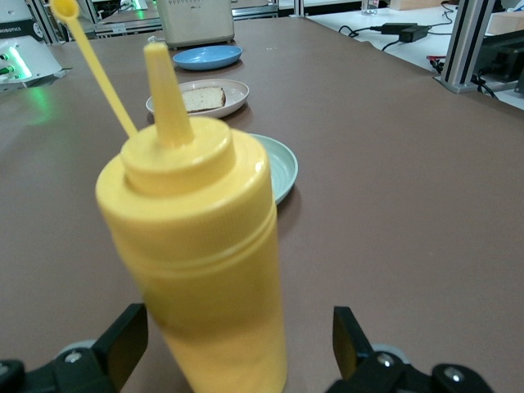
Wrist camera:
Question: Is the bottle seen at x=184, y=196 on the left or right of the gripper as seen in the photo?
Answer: left

